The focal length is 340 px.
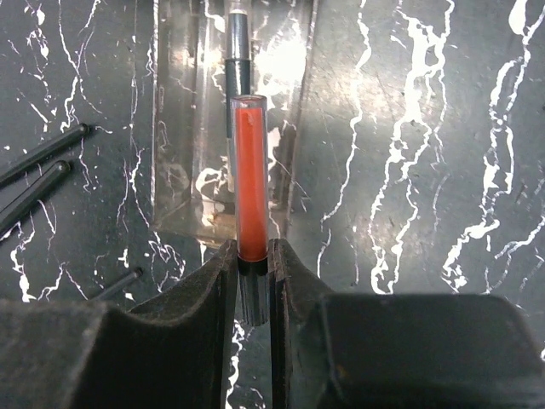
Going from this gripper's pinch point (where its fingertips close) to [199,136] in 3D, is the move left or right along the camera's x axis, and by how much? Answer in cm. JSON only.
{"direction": "left", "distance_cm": 4.5}

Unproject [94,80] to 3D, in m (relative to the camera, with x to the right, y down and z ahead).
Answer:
(-0.129, -0.092, 0.239)

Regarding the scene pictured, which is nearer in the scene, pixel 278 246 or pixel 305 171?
pixel 278 246

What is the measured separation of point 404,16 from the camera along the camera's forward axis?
0.683ft

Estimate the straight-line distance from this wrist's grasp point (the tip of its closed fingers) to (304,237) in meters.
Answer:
0.106

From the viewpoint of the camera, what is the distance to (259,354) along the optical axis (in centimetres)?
28.0

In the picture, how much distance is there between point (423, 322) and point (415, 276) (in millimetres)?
238

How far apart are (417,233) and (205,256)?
16.0 centimetres

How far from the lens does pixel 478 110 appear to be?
0.217m

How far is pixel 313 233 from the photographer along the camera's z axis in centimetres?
24.9

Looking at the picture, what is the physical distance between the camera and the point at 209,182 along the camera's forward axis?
248 millimetres

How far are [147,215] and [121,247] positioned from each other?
0.038m

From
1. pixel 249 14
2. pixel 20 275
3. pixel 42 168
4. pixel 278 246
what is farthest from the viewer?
pixel 20 275

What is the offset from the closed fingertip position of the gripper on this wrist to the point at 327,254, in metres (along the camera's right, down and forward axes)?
(0.049, 0.018, 0.103)

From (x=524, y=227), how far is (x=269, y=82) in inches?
8.00

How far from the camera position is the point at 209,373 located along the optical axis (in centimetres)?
6.1

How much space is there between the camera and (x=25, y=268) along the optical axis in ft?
0.934

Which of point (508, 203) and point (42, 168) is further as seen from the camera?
point (42, 168)

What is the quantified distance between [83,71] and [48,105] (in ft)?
0.130

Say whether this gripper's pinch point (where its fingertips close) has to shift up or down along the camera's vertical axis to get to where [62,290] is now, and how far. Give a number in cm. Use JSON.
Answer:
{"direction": "down", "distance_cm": 5.4}

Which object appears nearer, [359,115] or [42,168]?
[359,115]

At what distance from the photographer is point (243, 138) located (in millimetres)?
119

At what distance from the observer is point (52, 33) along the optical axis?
234 millimetres

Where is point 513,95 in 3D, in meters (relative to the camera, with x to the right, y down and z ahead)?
(0.154, -0.072, 0.212)

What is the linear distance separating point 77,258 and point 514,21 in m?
0.356

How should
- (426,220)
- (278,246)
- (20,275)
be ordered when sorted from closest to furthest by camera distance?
(278,246) → (426,220) → (20,275)

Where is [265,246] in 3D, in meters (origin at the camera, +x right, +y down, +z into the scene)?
(-0.003, 0.016, 0.139)
